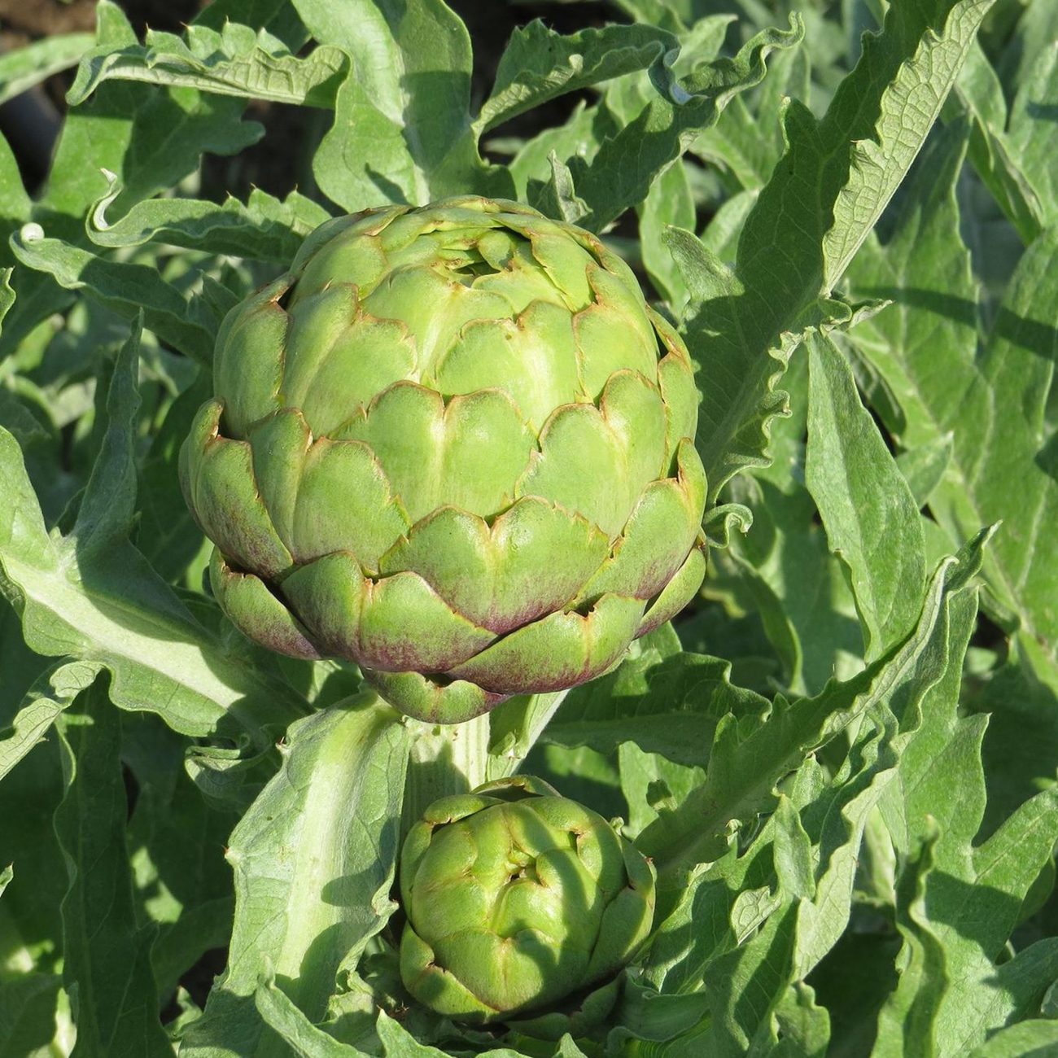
The artichoke stem @ (x=444, y=762) is approximately 0.023 meters in width.
The small artichoke bud @ (x=518, y=903) is roughly 0.057 meters across.
The real width of the large green artichoke @ (x=452, y=456) is roughly 0.108 meters.
